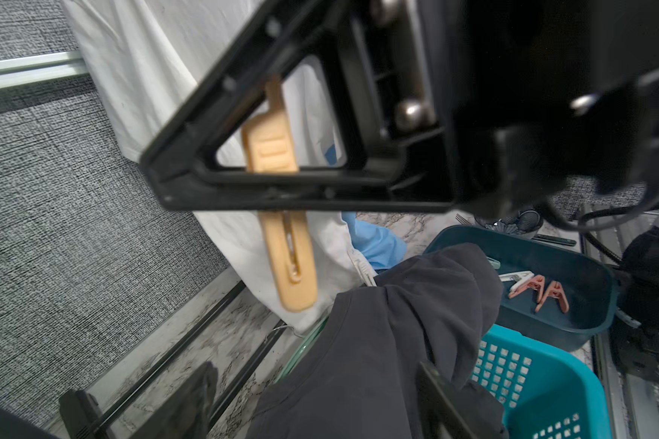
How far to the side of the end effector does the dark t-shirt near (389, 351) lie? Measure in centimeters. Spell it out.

Right nine centimetres

